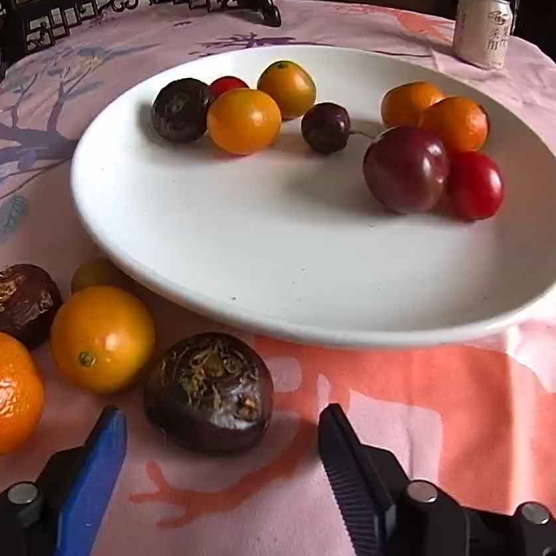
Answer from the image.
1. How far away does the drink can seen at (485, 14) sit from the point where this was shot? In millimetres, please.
272 millimetres
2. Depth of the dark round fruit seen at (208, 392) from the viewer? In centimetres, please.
11.2 centimetres
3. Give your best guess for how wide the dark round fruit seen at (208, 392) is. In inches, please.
1.5 inches
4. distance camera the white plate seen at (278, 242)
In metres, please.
0.168 metres
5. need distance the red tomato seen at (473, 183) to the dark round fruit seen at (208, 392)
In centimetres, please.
14.7 centimetres
